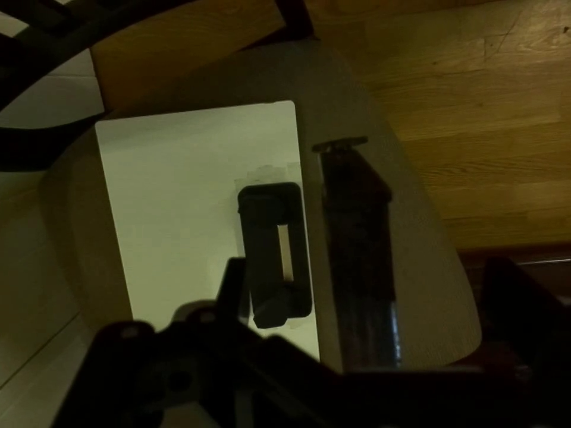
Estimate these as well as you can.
Q: Quick one: depth of the spot at (x=226, y=113)? Report lengths in metres. Tell me briefly.
A: Estimated at 0.41 meters.
Q: Taking the spot at (x=431, y=254) as the reference, how far behind it is the spot at (x=393, y=25) in depth? Report lengths in metres. Answer in a sentence.
A: The gap is 0.37 meters.
Q: Range to the spot at (x=482, y=173)? Report lengths in metres. Tell me briefly.
A: About 0.87 meters.
Q: Which is farther away in this picture, the spot at (x=25, y=373) or the spot at (x=159, y=56)? Tell me briefly.
A: Looks like the spot at (x=159, y=56).
Q: Checking: how far is the spot at (x=431, y=254) from the spot at (x=482, y=173)? Report lengths in metres. Answer in a sentence.
A: I get 0.52 meters.
Q: Along the viewing direction, how far away is the spot at (x=561, y=144)? Report lengths in metres. Tell me briefly.
A: Somewhere near 0.84 meters.
Q: Not the pixel distance, the real one: how far is the spot at (x=159, y=56) from the spot at (x=561, y=144)? Report lengths in metres. Tell me briefly.
A: approx 0.79 meters
